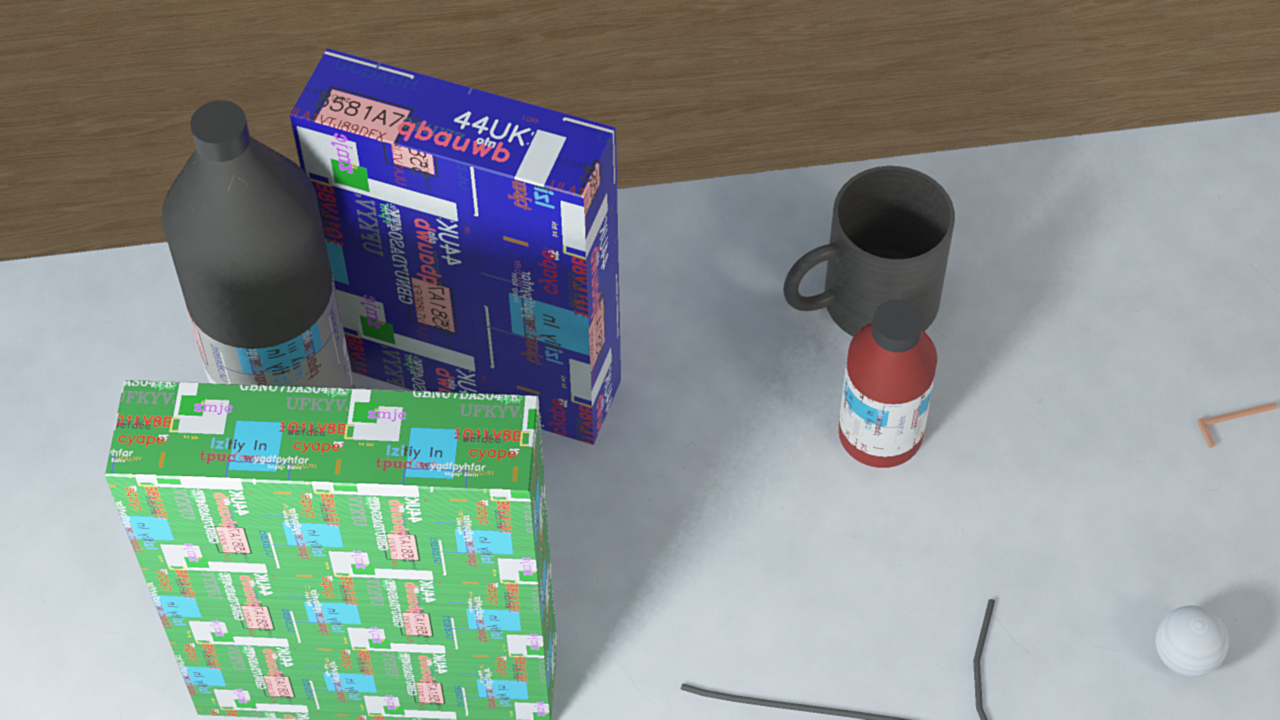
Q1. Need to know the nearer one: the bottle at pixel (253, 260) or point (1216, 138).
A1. The bottle at pixel (253, 260).

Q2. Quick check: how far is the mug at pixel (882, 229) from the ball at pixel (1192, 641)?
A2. About 0.35 m.

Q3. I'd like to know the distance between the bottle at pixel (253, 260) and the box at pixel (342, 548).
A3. About 0.18 m.

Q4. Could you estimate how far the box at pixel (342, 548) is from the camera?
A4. About 1.22 m.

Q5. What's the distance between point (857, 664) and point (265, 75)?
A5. About 1.54 m.

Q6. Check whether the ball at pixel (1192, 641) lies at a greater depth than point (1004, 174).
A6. Nope.

